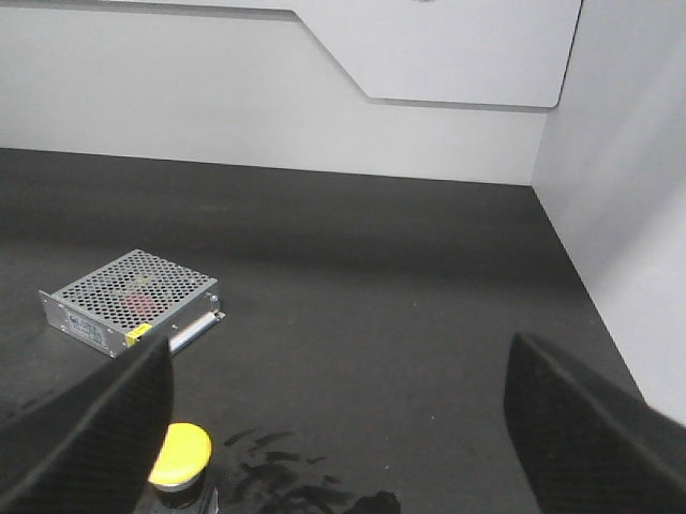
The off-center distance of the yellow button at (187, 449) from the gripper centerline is 8.1 cm to the left.
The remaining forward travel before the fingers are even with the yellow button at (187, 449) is 13.2 cm.
